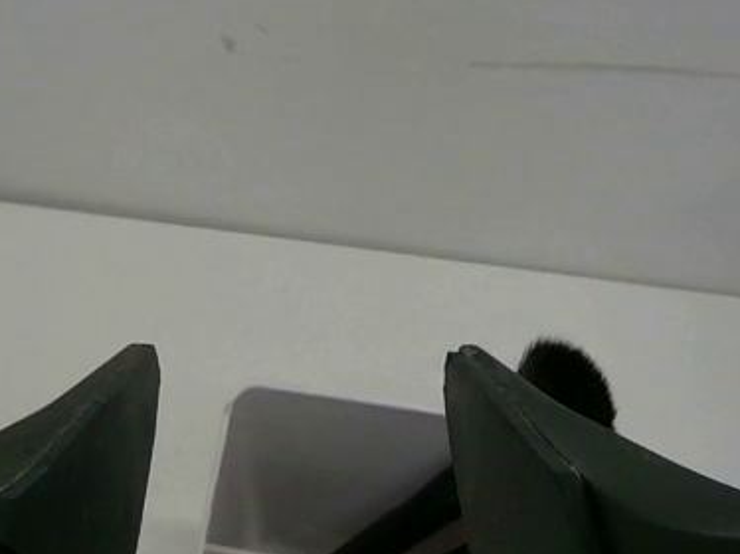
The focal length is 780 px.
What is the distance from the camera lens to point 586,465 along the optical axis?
9.1 centimetres

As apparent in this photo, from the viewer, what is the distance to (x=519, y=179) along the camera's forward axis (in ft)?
1.498

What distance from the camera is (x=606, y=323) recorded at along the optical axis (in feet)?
1.527

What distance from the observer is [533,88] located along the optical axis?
417 millimetres

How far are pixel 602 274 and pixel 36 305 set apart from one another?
0.345m

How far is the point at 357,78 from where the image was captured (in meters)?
0.427

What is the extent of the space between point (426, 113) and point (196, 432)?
0.212 m

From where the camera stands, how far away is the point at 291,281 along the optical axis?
1.553 ft

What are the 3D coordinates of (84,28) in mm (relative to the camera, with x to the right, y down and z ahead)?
(-163, -141, 427)

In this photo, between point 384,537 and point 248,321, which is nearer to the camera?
point 384,537

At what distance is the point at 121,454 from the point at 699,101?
1.233 feet

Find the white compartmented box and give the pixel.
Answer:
(262,463)

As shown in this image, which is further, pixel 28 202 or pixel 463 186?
pixel 28 202

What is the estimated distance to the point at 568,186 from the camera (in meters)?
0.455

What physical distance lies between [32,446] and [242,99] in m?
0.374

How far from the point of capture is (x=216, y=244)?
49.3 centimetres

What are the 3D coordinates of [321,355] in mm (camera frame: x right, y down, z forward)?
(-27, 43, 434)

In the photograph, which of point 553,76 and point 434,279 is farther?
point 434,279
